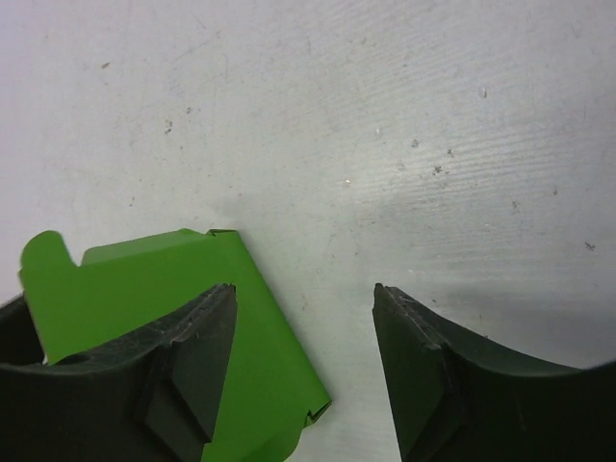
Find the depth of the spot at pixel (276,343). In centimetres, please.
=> 22.2 centimetres
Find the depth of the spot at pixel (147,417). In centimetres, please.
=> 7.1 centimetres
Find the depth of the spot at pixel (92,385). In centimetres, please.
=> 5.8 centimetres
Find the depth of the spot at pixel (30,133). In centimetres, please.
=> 43.8 centimetres
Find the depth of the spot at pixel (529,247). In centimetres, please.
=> 16.5 centimetres
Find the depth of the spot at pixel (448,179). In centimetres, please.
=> 18.3 centimetres
